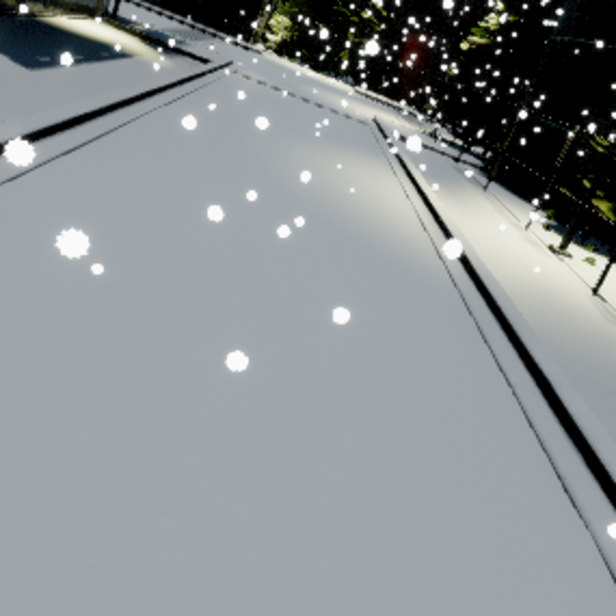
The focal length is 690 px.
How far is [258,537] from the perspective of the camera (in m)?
4.42

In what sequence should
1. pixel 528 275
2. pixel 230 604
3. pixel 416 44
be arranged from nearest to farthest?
pixel 230 604 < pixel 528 275 < pixel 416 44

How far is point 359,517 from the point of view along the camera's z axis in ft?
16.3

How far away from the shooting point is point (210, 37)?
46915 mm

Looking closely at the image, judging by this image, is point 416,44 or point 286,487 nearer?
point 286,487

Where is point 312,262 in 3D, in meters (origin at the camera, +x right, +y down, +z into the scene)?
(0.08, -0.66, 10.08)

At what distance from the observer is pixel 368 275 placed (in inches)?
412

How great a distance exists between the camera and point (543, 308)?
41.6 feet

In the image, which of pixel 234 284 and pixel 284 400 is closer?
pixel 284 400

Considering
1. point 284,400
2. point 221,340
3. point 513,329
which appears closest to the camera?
point 284,400

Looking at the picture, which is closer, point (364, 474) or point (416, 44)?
point (364, 474)

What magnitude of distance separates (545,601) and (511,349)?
197 inches

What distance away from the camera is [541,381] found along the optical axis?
846 cm

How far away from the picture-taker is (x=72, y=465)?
4.43m

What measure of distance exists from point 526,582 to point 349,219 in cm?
927

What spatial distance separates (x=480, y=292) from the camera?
11.5m

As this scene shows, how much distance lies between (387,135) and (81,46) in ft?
40.9

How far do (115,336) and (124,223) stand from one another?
300cm

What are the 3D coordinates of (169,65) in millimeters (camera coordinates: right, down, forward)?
(-5211, -9232, 26640)

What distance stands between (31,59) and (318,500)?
1461 cm

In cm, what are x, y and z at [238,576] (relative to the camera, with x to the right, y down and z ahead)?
(-40, 157, 407)

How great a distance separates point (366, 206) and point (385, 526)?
427 inches

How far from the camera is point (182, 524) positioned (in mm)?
4300
